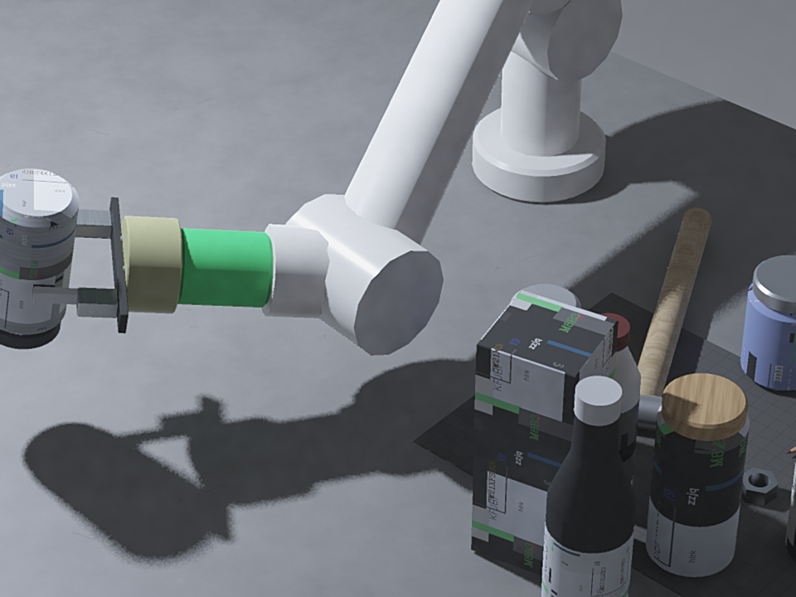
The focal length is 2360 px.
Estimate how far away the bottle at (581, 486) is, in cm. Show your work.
Actual size ≈ 5.5 cm
Opposite edges: (549, 485), (633, 490)
Apparent size = √((633 - 549)² + (490 - 485)²) = 84 px
Distance = focal length × actual size / apparent size = 2360 × 5.5 / 84 = 154.5 cm
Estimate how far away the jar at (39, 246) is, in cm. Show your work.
Actual size ≈ 14.0 cm
Opposite edges: (39, 169), (39, 347)
Apparent size = 347 - 169 = 178 px
Distance = focal length × actual size / apparent size = 2360 × 14.0 / 178 = 185.6 cm
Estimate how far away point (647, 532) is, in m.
1.72
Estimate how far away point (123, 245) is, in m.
1.77
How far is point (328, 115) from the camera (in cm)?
220.6
